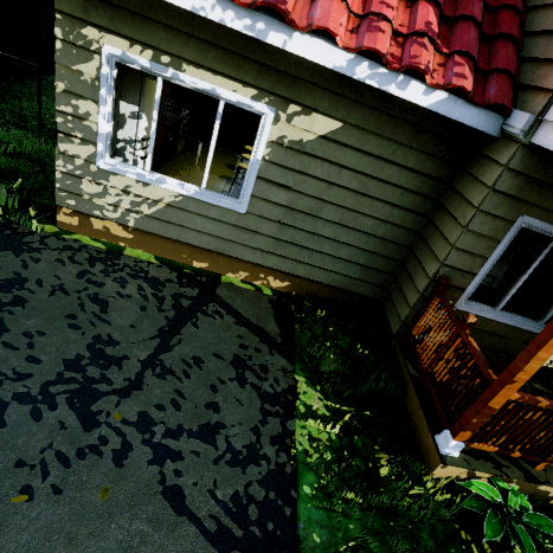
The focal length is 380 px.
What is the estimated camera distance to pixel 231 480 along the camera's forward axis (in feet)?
10.7

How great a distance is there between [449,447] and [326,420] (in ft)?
4.21

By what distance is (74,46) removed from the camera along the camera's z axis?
445cm

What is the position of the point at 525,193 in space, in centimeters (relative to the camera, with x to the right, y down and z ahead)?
(278, -91, 425)

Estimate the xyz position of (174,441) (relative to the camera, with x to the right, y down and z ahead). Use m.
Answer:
(-0.93, 1.52, 3.40)

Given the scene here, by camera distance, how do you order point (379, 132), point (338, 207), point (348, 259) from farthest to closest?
1. point (348, 259)
2. point (338, 207)
3. point (379, 132)

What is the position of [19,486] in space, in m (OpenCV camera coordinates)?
(-1.91, 1.57, 2.76)

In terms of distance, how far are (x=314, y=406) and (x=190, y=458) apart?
5.02 feet

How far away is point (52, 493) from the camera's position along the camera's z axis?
9.14 feet

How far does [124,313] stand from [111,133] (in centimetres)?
230

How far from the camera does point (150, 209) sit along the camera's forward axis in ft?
17.7

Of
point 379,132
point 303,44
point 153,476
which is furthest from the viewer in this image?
point 379,132

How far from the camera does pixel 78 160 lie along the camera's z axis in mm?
5084

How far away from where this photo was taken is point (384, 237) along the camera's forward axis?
5539 millimetres

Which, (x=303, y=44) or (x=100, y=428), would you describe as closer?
(x=100, y=428)

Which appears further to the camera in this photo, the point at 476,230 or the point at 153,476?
the point at 476,230

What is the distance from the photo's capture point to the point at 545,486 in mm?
3839

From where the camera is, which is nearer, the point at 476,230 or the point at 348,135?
the point at 476,230

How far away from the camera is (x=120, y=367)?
12.7 feet

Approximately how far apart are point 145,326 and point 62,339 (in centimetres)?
85

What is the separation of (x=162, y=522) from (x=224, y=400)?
1.29m

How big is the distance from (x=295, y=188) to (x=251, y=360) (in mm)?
2357

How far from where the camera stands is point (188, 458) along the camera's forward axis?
330 centimetres
